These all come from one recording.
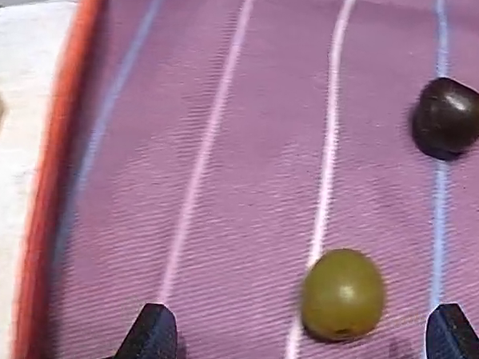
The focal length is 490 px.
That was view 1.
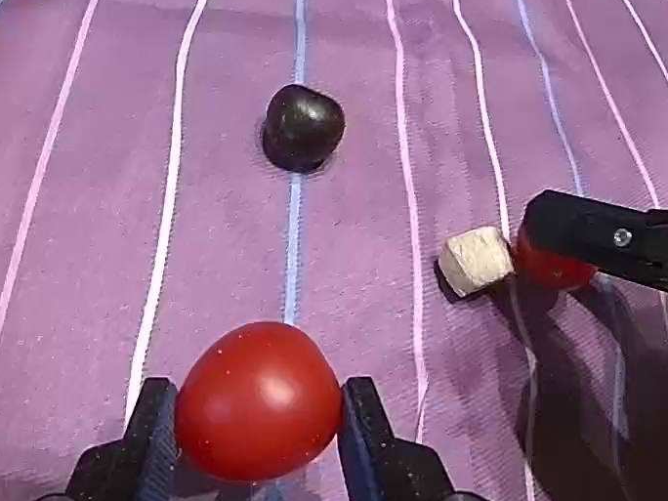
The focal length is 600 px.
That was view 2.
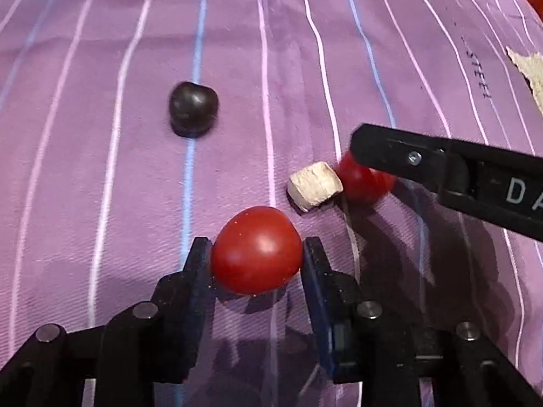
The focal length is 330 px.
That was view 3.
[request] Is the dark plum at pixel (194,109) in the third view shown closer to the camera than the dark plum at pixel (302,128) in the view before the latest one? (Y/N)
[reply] Y.
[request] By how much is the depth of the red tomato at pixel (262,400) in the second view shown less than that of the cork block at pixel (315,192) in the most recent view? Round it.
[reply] 5 centimeters.
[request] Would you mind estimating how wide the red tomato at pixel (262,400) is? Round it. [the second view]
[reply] 3 centimeters.
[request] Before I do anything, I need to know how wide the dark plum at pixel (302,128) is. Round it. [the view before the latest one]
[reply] 3 centimeters.
